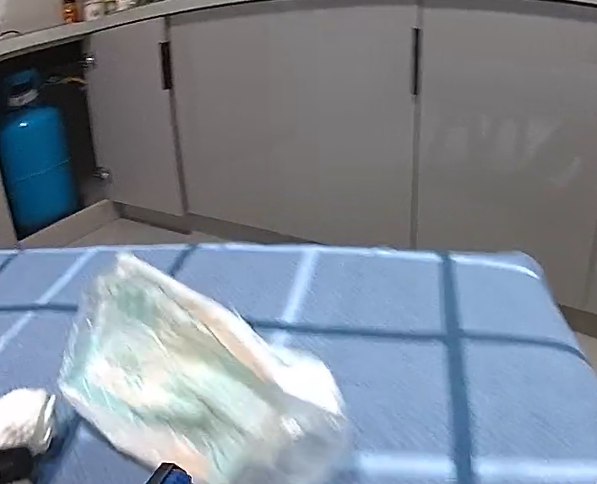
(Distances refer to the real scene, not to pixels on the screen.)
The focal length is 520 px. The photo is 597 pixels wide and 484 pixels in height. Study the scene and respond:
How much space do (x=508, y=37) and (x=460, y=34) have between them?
3.95 inches

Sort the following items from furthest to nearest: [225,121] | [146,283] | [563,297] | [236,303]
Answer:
[225,121]
[563,297]
[236,303]
[146,283]

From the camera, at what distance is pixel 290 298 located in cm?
35.9

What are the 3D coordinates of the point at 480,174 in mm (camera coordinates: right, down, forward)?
(379, -152, 1053)

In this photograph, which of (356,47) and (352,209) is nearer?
(356,47)

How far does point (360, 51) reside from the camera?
1.118 metres

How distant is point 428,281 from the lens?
363mm

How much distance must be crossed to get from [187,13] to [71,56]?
69.1cm

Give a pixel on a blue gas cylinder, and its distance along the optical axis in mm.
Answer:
(37, 167), 1741 mm

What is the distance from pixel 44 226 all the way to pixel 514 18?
1.671 m

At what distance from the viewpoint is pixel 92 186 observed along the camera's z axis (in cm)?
196.6

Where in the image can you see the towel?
(16, 420)

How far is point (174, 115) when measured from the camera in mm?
1561

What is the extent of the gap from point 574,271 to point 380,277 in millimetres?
808

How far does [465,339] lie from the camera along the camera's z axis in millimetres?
298

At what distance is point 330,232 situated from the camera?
4.461 ft

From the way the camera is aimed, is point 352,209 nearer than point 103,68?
Yes

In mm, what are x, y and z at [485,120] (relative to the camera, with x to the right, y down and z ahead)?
(371, -260, 1001)

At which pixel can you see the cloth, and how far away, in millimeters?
(476, 382), 261 millimeters

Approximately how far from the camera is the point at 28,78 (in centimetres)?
169.5

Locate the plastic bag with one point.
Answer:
(198, 390)
